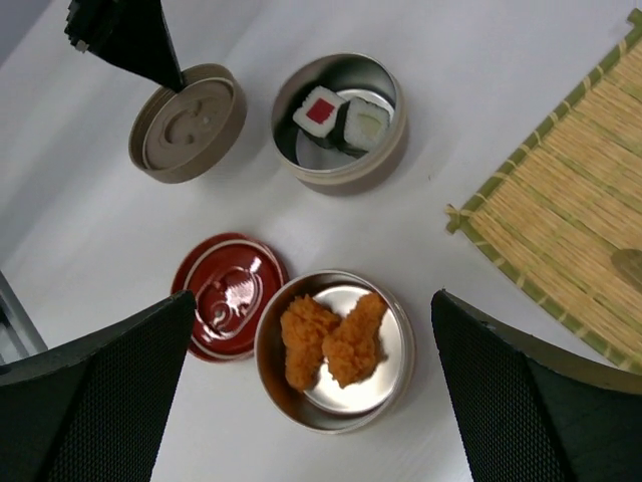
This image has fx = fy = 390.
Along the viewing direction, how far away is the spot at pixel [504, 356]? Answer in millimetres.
93
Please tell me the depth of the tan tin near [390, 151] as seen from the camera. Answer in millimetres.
308
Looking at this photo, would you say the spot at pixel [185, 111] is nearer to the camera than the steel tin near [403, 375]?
no
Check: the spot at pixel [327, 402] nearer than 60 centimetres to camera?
yes
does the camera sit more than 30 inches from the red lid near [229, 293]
no
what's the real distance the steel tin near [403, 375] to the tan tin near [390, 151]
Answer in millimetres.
166
